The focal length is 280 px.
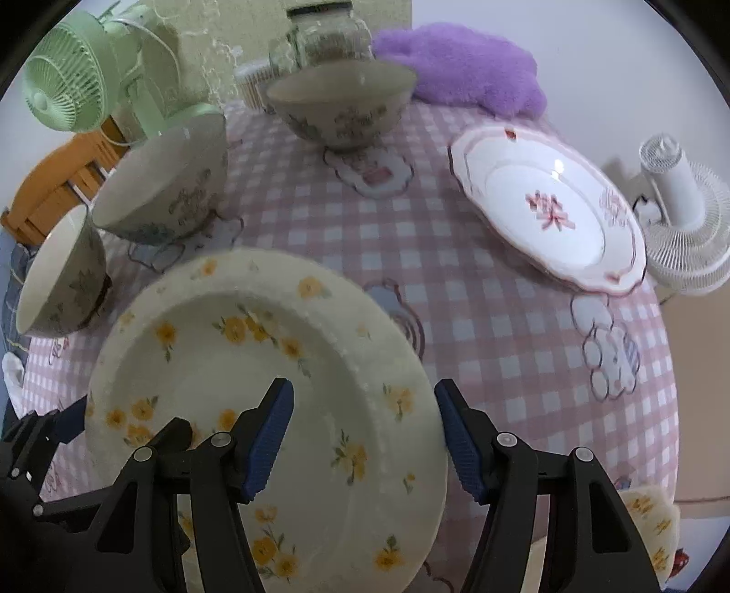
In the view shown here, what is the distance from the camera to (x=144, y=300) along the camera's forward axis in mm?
126

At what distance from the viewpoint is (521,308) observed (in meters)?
0.15

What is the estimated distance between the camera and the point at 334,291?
122 millimetres

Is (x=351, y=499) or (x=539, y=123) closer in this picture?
(x=351, y=499)

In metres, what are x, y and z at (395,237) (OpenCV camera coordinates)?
(0.020, -0.047, 0.172)

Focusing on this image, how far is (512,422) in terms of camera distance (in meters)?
0.12

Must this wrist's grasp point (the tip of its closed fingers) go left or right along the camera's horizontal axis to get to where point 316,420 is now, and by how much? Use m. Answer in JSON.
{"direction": "left", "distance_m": 0.022}

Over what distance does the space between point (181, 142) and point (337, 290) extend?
0.659ft

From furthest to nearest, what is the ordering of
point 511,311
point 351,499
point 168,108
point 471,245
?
point 168,108
point 471,245
point 511,311
point 351,499

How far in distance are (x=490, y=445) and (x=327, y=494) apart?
75mm

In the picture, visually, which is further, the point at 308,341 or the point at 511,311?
the point at 511,311

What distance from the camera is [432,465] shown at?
88 mm

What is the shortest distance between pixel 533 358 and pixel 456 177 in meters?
0.12

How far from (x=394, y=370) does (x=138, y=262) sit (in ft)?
0.76

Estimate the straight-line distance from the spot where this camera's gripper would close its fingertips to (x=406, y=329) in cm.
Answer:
3.9

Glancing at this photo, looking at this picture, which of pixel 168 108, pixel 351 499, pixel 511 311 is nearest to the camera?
pixel 351 499

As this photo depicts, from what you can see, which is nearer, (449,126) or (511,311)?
(511,311)

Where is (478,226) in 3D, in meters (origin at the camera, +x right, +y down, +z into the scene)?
(0.079, -0.059, 0.174)

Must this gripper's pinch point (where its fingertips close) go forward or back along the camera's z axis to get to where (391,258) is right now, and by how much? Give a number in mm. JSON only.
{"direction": "forward", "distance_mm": 37}

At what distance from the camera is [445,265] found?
162 millimetres

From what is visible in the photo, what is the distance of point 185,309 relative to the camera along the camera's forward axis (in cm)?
12.6

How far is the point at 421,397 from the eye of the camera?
0.10 meters

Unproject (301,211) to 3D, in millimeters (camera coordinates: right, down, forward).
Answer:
(-44, -72, 188)

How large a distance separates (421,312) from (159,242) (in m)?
0.18

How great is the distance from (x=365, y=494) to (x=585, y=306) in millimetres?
172

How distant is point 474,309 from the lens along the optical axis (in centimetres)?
14.9

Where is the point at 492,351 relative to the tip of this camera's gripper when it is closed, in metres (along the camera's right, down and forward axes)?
(0.068, -0.016, 0.009)
